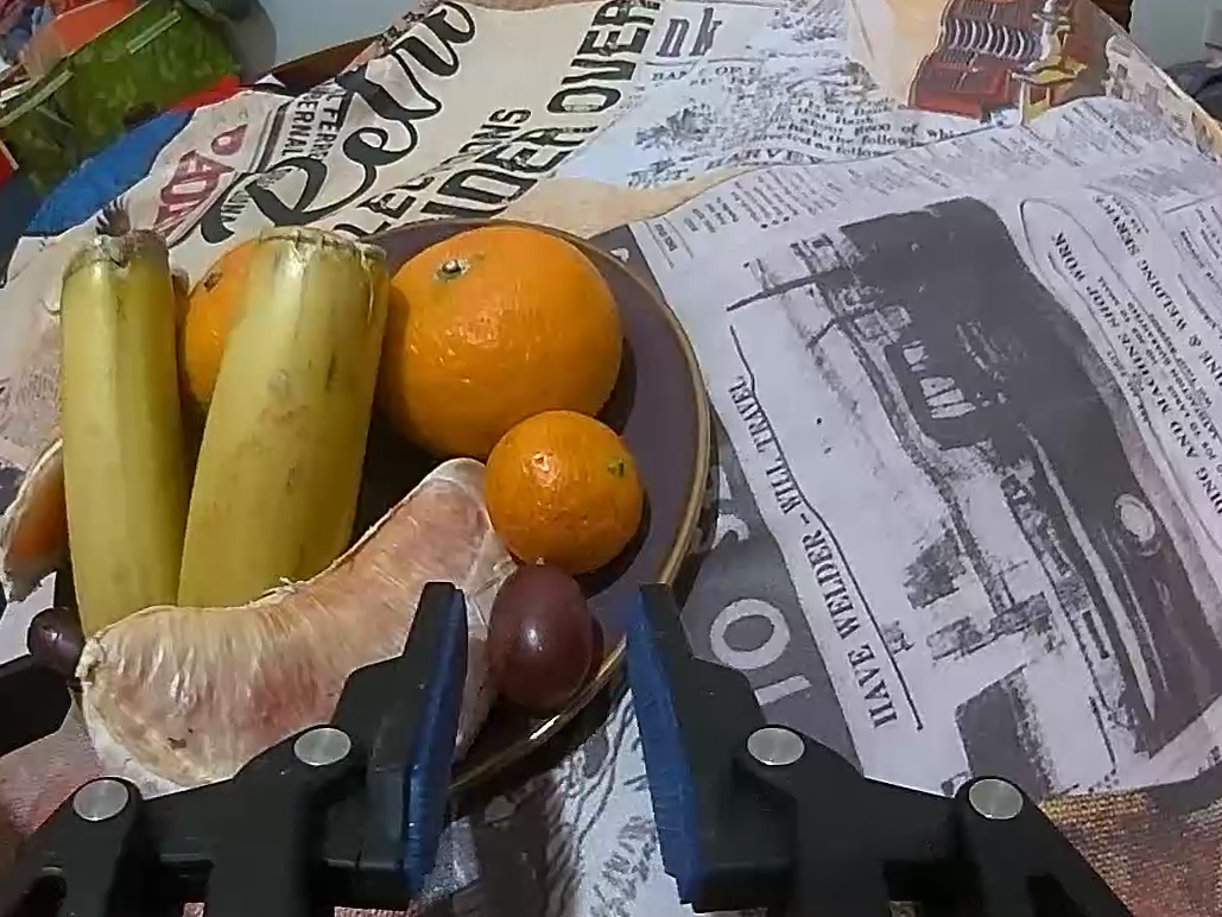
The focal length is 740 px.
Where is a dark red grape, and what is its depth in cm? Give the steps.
Pixel: (544, 621)
Edge pixels: (530, 711), (554, 567)
Span in pixels = √((554 − 530)² + (711 − 567)²) = 146 px
True span ≈ 2.8 cm
Depth = focal length × true span / span in pixels = 740 × 2.8 / 146 = 14.2 cm
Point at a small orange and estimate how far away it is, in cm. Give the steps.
Pixel: (563, 493)
Edge pixels: (515, 425), (612, 559)
Span in pixels = √((612 − 515)² + (559 − 425)²) = 165 px
True span ≈ 3.4 cm
Depth = focal length × true span / span in pixels = 740 × 3.4 / 165 = 15.2 cm
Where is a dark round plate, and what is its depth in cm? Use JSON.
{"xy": [656, 408], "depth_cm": 17.3}
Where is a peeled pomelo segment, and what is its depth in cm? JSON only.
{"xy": [188, 691], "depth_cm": 10.6}
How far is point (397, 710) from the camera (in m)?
0.087
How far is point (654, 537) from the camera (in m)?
0.150
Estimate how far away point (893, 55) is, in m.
0.317
